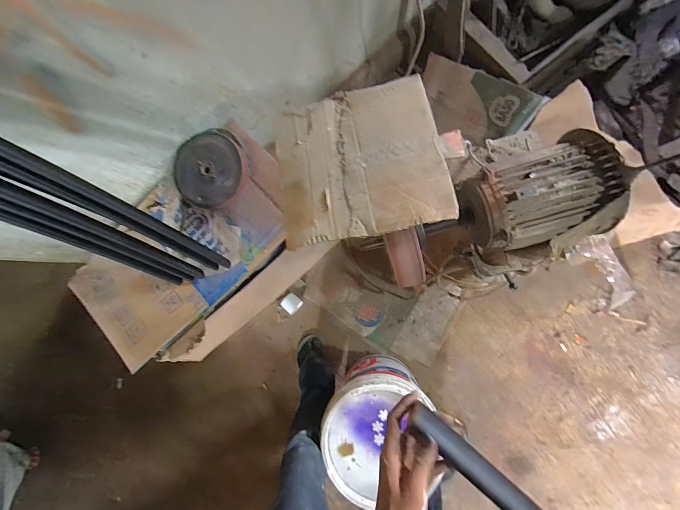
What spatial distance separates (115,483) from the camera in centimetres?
124.5

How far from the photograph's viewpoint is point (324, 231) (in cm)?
38.0

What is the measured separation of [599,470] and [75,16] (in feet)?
5.922

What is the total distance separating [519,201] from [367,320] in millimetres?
807

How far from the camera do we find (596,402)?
3.358ft

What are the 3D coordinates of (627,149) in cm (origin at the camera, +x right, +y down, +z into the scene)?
(86.1, -31.6, 89.8)

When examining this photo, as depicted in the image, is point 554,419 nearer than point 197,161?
No

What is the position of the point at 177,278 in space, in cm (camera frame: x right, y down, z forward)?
(-44.7, 6.4, 82.4)

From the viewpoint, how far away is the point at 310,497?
0.597m

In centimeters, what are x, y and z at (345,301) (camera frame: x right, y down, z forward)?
(2.2, 17.8, 113.6)

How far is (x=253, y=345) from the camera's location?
3.715 feet

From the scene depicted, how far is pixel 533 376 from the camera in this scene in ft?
3.422

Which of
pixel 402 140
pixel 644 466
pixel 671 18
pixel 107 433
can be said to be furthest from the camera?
pixel 107 433

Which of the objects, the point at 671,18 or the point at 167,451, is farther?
the point at 167,451

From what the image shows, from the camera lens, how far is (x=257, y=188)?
82.6 cm

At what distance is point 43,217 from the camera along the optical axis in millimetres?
564

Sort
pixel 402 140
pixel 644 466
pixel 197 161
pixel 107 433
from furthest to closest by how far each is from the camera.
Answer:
1. pixel 107 433
2. pixel 644 466
3. pixel 197 161
4. pixel 402 140

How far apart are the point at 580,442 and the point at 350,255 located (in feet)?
3.322

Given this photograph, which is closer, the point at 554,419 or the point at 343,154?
the point at 343,154

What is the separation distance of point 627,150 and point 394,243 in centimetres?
98.1

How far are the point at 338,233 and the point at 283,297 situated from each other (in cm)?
80.2

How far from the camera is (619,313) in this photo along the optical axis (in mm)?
1024

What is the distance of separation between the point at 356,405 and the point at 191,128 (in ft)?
2.777
